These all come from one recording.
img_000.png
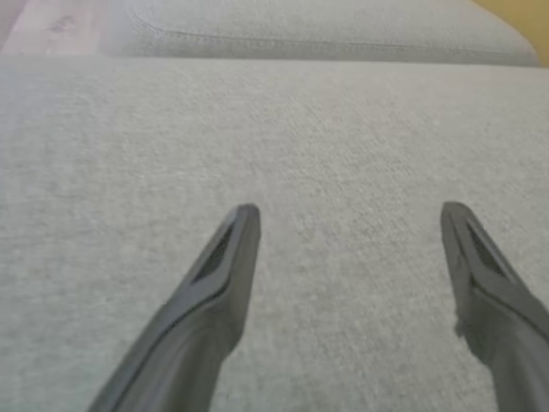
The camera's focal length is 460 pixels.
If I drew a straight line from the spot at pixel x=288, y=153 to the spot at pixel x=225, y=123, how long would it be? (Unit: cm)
3.6
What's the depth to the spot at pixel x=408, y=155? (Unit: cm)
20.0
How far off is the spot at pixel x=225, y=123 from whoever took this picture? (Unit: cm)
21.1
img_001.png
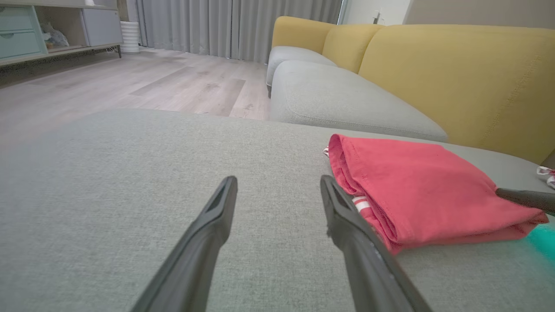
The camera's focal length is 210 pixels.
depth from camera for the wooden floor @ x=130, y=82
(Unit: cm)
167.7
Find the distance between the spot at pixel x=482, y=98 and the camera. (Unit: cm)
60.9
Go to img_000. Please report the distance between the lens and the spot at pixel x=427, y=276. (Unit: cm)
14.3
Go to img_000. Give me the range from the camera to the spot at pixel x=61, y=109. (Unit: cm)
21.3
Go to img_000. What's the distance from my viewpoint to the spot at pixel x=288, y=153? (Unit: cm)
19.3
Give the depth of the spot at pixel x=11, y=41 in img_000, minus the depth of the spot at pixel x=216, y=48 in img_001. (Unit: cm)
-206.7
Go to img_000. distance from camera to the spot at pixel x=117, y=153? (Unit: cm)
18.4
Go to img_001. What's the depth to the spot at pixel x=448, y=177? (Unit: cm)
23.1
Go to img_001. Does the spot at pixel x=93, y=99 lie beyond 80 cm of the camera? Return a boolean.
true
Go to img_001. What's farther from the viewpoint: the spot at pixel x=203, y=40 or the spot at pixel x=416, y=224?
spot at pixel x=203, y=40
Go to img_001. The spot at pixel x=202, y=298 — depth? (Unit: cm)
6.1
